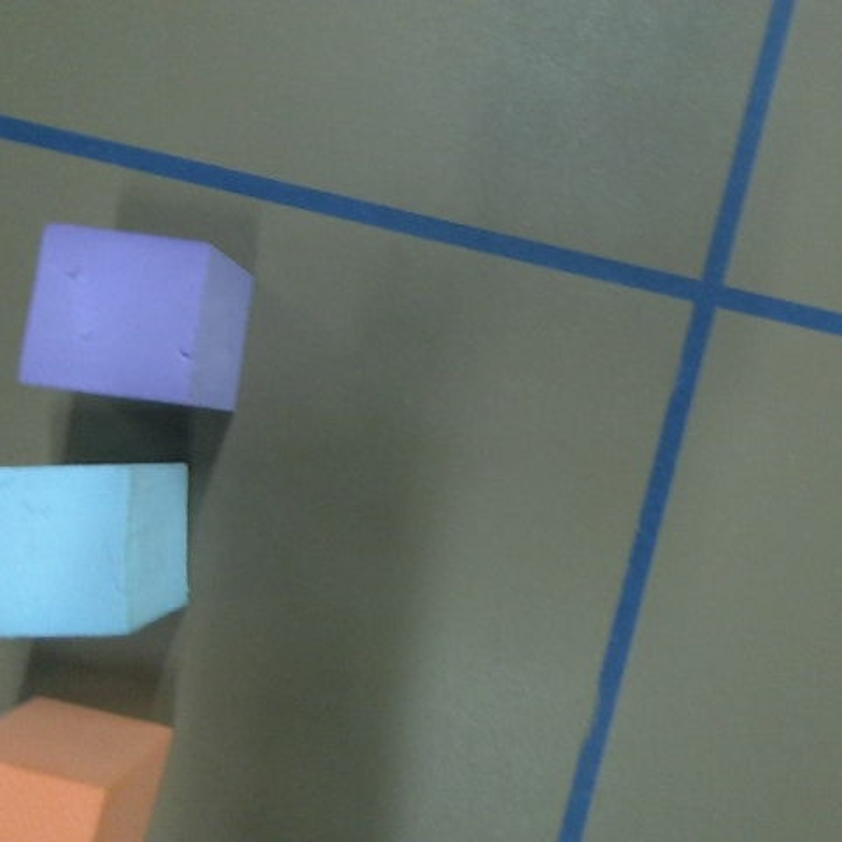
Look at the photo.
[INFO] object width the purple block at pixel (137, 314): 0.079 metres
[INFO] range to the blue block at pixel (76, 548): 0.283 metres
